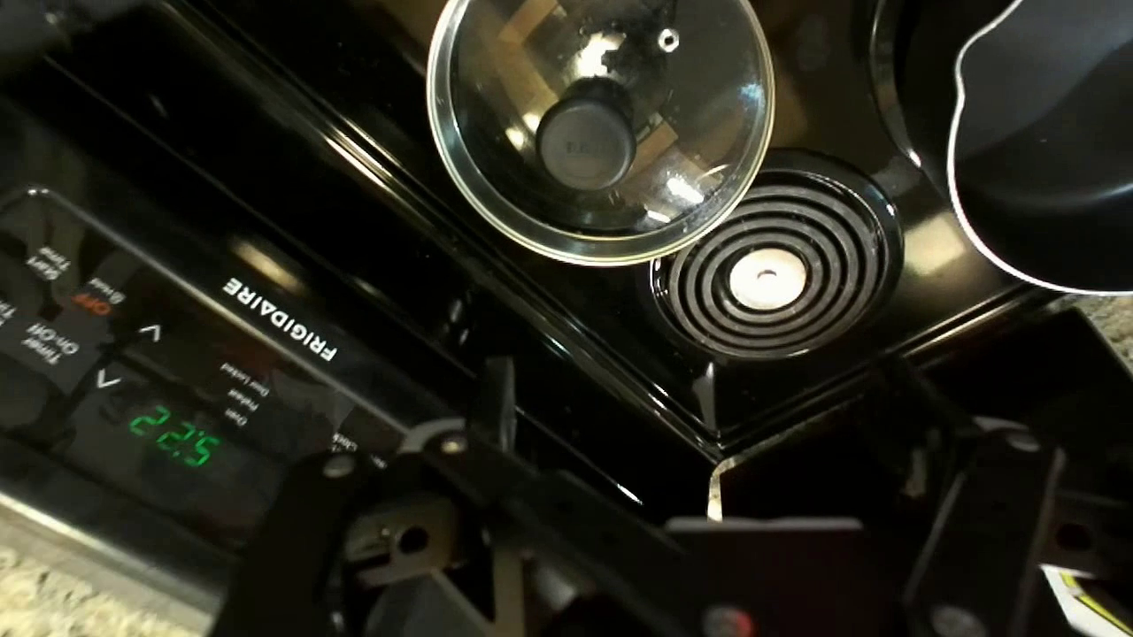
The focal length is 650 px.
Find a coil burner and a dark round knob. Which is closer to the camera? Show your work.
Coil burner: at (767, 279), depth: about 46.3 cm
Dark round knob: at (587, 147), depth: about 34.4 cm
Depths: 34.4 < 46.3
Answer: dark round knob
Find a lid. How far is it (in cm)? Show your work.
Position in the image: (658, 110)
Opposite edges: (432, 133), (771, 133)
Size in the image = 771 - 432 = 339 px
Physical size: about 20.5 cm
Depth = focal length * physical size / size in the image = 650 * 20.5 / 339 = 39.3 cm
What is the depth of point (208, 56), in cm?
40.7
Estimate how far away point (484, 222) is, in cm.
47.5
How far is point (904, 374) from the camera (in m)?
0.15
